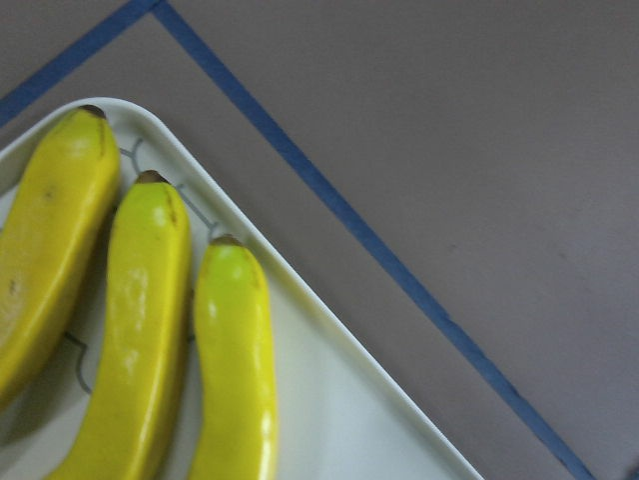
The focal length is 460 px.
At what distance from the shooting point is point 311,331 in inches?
9.57

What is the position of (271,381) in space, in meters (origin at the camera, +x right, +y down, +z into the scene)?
(-0.022, 0.064, 0.213)

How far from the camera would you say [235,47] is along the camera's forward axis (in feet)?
0.782

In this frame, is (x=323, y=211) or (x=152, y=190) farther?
(x=323, y=211)

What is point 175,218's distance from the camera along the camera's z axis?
0.207 meters

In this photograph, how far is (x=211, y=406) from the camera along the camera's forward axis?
20.8cm

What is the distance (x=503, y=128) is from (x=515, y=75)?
0.107ft

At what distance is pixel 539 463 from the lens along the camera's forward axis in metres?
0.272

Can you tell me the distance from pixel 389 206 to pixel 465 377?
10.6 cm

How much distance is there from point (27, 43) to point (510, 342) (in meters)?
0.296

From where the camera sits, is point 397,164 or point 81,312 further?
point 397,164

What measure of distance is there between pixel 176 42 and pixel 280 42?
0.052 metres

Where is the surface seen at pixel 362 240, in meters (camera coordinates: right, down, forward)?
(0.023, -0.001, 0.251)

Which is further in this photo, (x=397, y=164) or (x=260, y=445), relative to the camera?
(x=397, y=164)

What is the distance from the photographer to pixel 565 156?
278 mm

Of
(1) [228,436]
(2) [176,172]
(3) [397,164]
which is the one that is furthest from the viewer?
(3) [397,164]

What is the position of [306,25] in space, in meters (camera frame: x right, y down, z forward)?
(-0.007, -0.115, 0.246)

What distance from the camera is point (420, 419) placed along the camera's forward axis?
9.79 inches

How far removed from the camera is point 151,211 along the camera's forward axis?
202mm

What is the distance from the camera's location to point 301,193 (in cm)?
24.5

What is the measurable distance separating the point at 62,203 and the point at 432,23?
212mm

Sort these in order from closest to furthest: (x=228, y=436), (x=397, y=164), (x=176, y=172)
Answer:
1. (x=228, y=436)
2. (x=176, y=172)
3. (x=397, y=164)

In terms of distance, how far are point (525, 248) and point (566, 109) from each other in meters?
0.088
